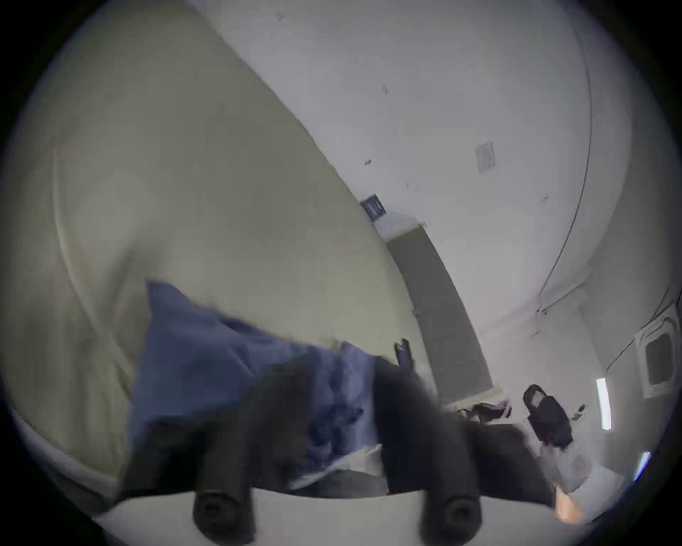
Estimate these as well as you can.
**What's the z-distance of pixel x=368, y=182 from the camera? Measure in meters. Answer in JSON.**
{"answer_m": 1.156}

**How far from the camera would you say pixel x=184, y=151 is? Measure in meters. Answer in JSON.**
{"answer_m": 0.166}

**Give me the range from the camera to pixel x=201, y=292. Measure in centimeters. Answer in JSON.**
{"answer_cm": 14.9}

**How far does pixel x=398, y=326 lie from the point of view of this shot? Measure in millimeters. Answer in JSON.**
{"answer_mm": 736}

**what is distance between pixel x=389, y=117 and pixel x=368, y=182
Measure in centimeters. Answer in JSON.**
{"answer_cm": 42.5}

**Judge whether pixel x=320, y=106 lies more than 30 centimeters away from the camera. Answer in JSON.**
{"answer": true}

